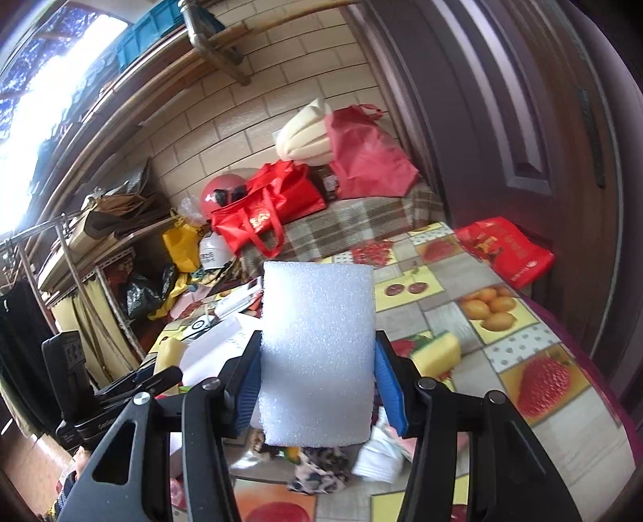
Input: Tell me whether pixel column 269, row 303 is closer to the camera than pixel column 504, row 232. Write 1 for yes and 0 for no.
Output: 1
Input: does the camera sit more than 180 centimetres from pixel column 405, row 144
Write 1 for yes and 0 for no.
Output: 0
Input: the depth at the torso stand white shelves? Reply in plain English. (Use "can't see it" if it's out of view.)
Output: can't see it
